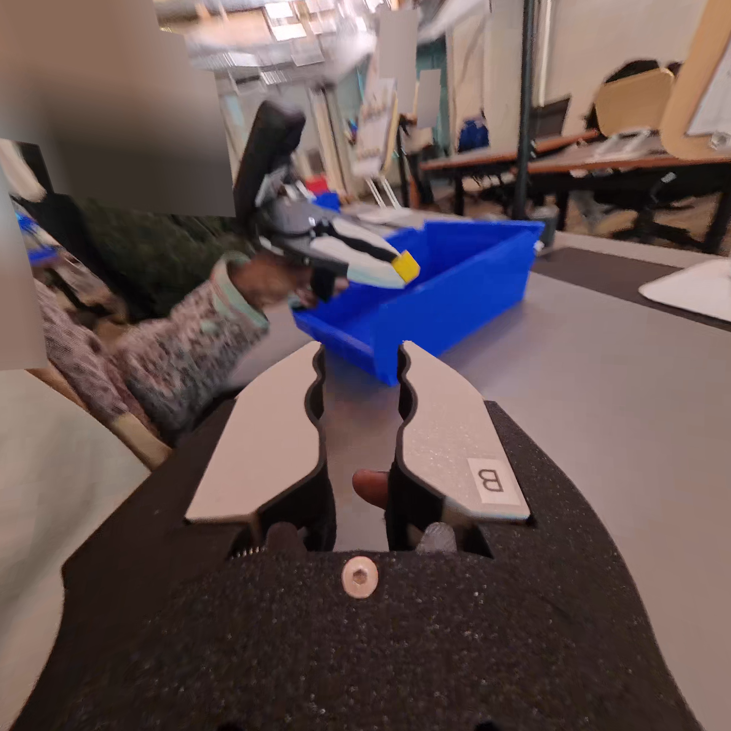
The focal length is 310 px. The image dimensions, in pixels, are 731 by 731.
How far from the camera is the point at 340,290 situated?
0.31 meters

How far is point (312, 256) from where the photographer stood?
0.27m

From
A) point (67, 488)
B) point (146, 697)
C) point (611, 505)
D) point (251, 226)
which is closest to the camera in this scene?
point (146, 697)

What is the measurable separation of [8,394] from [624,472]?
0.44 metres

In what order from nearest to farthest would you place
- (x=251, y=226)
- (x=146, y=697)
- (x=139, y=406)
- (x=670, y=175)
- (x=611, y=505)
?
(x=146, y=697)
(x=611, y=505)
(x=251, y=226)
(x=139, y=406)
(x=670, y=175)

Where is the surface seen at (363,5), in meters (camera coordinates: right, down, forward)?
(-0.035, -5.108, 4.352)

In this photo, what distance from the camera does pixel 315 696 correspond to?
3.9cm

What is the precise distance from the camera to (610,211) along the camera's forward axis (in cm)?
195.3

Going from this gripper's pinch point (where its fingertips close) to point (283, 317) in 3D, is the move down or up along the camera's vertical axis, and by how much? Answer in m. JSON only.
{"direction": "up", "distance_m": 0.082}

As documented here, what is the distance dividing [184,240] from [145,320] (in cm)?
31.4

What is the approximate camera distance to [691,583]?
0.16m

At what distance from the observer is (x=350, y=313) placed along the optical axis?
50.3cm

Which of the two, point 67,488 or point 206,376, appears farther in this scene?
point 206,376

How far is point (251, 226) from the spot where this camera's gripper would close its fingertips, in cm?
21.8

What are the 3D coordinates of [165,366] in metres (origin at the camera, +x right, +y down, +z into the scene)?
(-0.216, 0.001, 0.330)

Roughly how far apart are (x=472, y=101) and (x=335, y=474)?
6.70 meters

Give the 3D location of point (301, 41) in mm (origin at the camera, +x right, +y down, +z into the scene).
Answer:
(-978, -4968, 4705)

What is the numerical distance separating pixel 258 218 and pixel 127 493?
26.9 centimetres

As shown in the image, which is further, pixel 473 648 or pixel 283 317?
pixel 283 317

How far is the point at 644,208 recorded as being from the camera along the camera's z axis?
1.58 metres

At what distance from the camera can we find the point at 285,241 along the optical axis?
0.27 m

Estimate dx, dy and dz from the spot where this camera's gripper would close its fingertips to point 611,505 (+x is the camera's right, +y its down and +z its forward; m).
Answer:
(0.163, 0.101, 0.057)

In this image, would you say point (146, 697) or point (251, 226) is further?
point (251, 226)

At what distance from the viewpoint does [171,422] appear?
0.34 metres

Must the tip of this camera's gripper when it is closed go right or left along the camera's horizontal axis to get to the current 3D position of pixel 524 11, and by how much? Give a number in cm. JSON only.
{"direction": "right", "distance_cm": 31.3}

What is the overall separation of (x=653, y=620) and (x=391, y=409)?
0.22 meters

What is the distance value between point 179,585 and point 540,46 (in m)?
6.56
